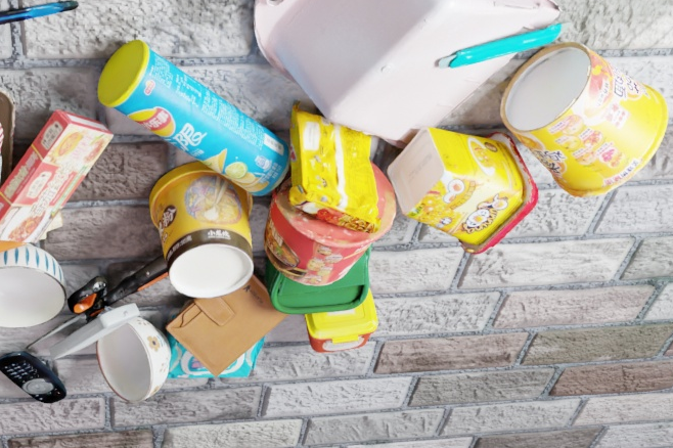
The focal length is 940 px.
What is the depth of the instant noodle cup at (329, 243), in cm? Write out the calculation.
Edge pixels: (266, 225), (392, 225)
Physical size parallel to the image plane ≈ 14.1 cm
Apparent size = 392 − 266 = 126 px
Depth = focal length × physical size ÷ apparent size = 940 × 14.1 ÷ 126 = 105.2 cm
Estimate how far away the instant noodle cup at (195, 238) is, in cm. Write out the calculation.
Edge pixels: (197, 161), (197, 298)
Physical size parallel to the image plane ≈ 15.3 cm
Apparent size = 298 − 161 = 137 px
Depth = focal length × physical size ÷ apparent size = 940 × 15.3 ÷ 137 = 105.0 cm
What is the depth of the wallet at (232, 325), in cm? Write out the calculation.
Edge pixels: (189, 352), (265, 286)
Physical size parallel to the image plane ≈ 12.8 cm
Apparent size = √((265 − 189)² + (352 − 286)²) = 101 px
Depth = focal length × physical size ÷ apparent size = 940 × 12.8 ÷ 101 = 119.1 cm
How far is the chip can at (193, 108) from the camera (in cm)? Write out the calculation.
Edge pixels: (106, 63), (287, 171)
Physical size parallel to the image plane ≈ 21.4 cm
Apparent size = √((287 − 106)² + (171 − 63)²) = 211 px
Depth = focal length × physical size ÷ apparent size = 940 × 21.4 ÷ 211 = 95.3 cm
